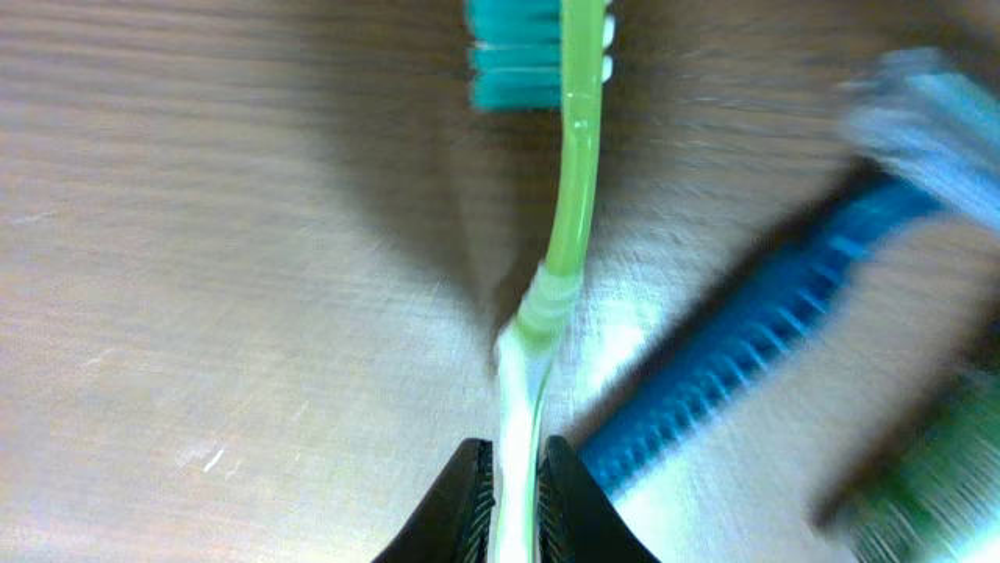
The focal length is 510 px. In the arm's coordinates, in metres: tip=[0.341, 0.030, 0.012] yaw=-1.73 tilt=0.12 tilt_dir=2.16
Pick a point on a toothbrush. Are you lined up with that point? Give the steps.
Toothbrush: at (564, 204)
Where the gripper would land: (507, 391)
Gap right in the image: about 0.009 m
Gap up in the image: about 0.045 m
Image right, in the arm's axes = (cos(yaw), sin(yaw)) = (cos(-1.73), sin(-1.73)) = (-0.159, -0.987)
Image up, in the arm's axes = (-sin(yaw), cos(yaw)) = (0.987, -0.159)
Move = gap right * image right + gap up * image up = 0.009 * (-0.159, -0.987) + 0.045 * (0.987, -0.159) = (0.043, -0.016) m
Goal = tip + move = (0.341, 0.030) + (0.043, -0.016) = (0.384, 0.014) m
Distance to move = sqrt(0.043^2 + (-0.016)^2) = 0.046 m
Lined up (within 0.02 m)? 0.046 >= 0.02, so no
